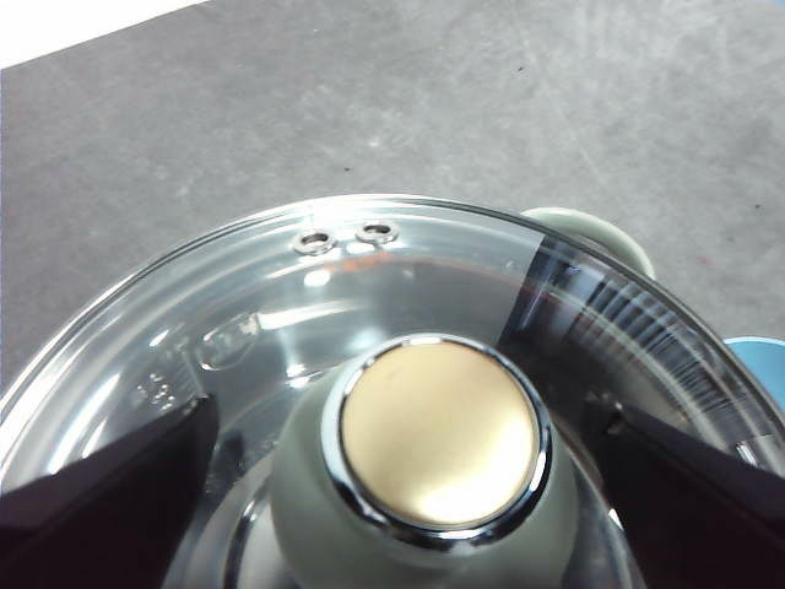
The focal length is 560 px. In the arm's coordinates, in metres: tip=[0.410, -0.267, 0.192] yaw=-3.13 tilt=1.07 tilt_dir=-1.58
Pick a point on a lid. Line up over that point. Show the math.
Lid: at (238, 319)
Spot straight below the gripper: (401, 407)
Offset right in the image: about -0.058 m
Offset up in the image: about 0.061 m
Image right, in the arm's axes = (cos(yaw), sin(yaw)) = (cos(-3.13), sin(-3.13)) = (-1.000, -0.012)
Image up, in the arm's axes = (-sin(yaw), cos(yaw)) = (0.012, -1.000)
Move = offset right * image right + offset up * image up = -0.058 * (-1.000, -0.012) + 0.061 * (0.012, -1.000) = (0.059, -0.060) m
Target = tip + move = (0.410, -0.267) + (0.059, -0.060) = (0.469, -0.327) m
Distance to move = sqrt(0.059^2 + (-0.060)^2) = 0.084 m
Already lined up (within 0.02 m)? 0.084 >= 0.02, so no
